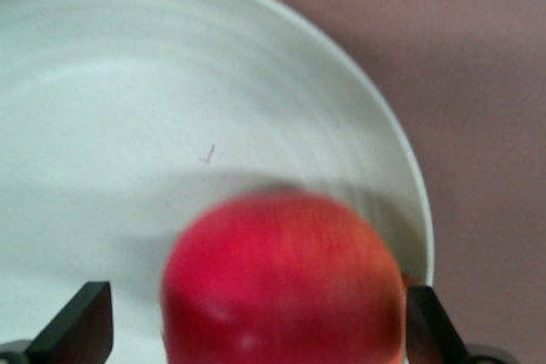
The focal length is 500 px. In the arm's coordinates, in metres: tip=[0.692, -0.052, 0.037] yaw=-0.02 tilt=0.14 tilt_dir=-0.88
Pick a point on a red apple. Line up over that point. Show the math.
Red apple: at (283, 306)
Spot straight below the gripper: (263, 296)
Offset right in the image ≈ 0.005 m
Offset up in the image ≈ 0.013 m
Image right, in the arm's axes = (cos(yaw), sin(yaw)) = (cos(-0.02), sin(-0.02)) = (1.000, -0.020)
Image up, in the arm's axes = (-sin(yaw), cos(yaw)) = (0.020, 1.000)
Move = offset right × image right + offset up × image up = 0.005 × (1.000, -0.020) + 0.013 × (0.020, 1.000) = (0.005, 0.013) m
New position = tip + move = (0.692, -0.052) + (0.005, 0.013) = (0.697, -0.039) m
Distance to move = √(0.005² + 0.013²) = 0.014 m
Already lined up (within 0.02 m)? 0.014 < 0.02, so yes
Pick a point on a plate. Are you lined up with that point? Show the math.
Plate: at (74, 125)
Spot straight below the gripper: (263, 296)
Offset right in the image ≈ -0.065 m
Offset up in the image ≈ 0.053 m
Image right, in the arm's axes = (cos(yaw), sin(yaw)) = (cos(-0.02), sin(-0.02)) = (1.000, -0.020)
Image up, in the arm's axes = (-sin(yaw), cos(yaw)) = (0.020, 1.000)
Move = offset right × image right + offset up × image up = -0.065 × (1.000, -0.020) + 0.053 × (0.020, 1.000) = (-0.064, 0.054) m
New position = tip + move = (0.692, -0.052) + (-0.064, 0.054) = (0.628, 0.002) m
Distance to move = √((-0.064)² + 0.054²) = 0.084 m
Lined up (within 0.02 m)? 0.084 ≥ 0.02, so no
